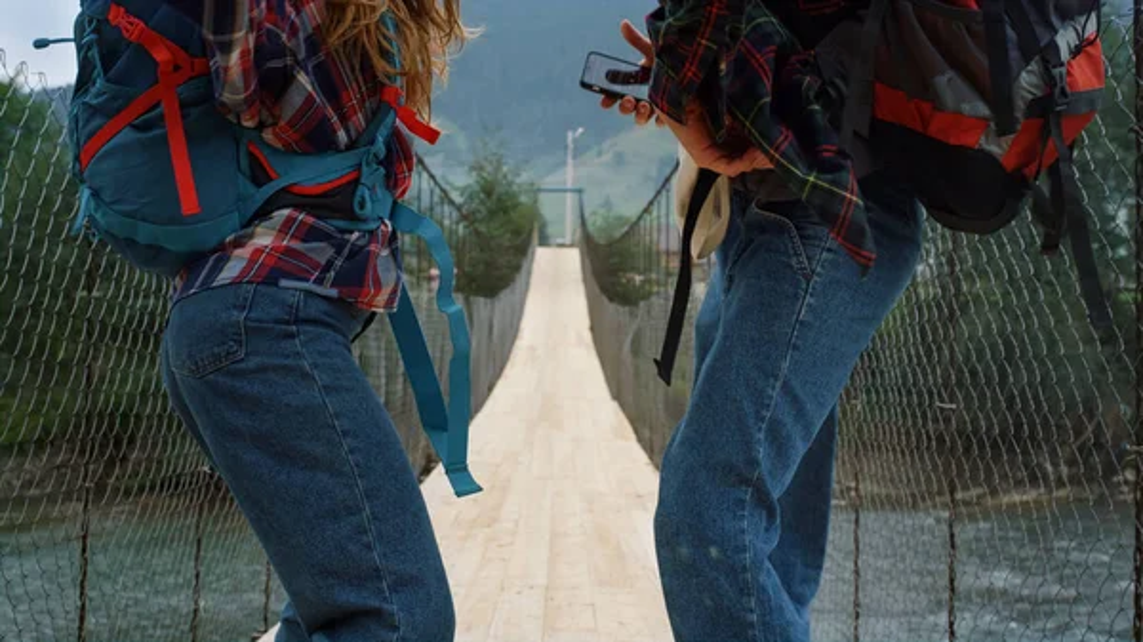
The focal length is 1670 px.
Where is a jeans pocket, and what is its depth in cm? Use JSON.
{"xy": [783, 235], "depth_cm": 200.4}
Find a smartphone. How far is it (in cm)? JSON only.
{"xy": [616, 77], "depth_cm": 219.4}
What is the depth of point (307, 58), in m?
1.900
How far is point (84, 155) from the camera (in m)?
1.883
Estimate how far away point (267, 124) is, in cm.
187.8
